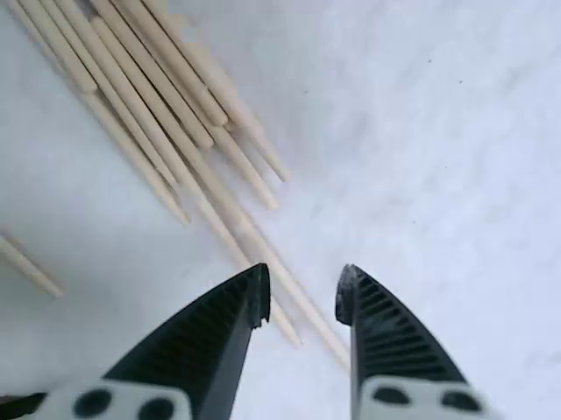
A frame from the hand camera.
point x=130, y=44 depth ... 15.2 cm
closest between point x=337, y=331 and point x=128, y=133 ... Point x=128, y=133
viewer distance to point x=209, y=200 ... 17.5 cm
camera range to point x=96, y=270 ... 18.3 cm
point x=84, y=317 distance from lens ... 18.9 cm
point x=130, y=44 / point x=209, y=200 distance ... 6.9 cm
